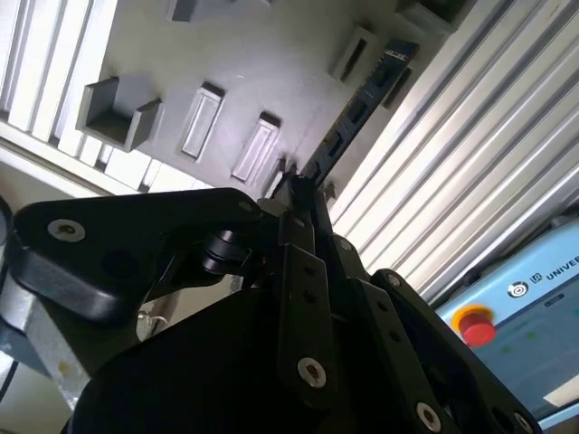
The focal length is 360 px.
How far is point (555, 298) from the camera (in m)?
0.325
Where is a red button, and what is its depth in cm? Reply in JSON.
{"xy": [477, 329], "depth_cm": 31.5}
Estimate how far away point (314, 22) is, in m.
0.241
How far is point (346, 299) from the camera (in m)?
0.097
